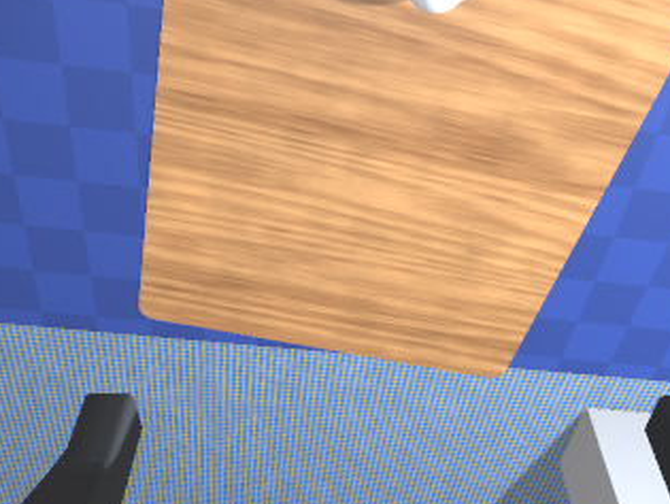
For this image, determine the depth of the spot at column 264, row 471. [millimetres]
2201 millimetres, roughly.
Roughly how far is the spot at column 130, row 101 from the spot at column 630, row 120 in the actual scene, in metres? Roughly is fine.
Somewhere around 0.32 metres.
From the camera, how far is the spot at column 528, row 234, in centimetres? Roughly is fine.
That's 51 centimetres.
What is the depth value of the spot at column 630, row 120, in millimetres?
The camera is 452 millimetres from the spot at column 630, row 120.
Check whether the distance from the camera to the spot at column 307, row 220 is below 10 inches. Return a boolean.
false
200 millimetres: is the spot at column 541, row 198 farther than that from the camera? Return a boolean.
true
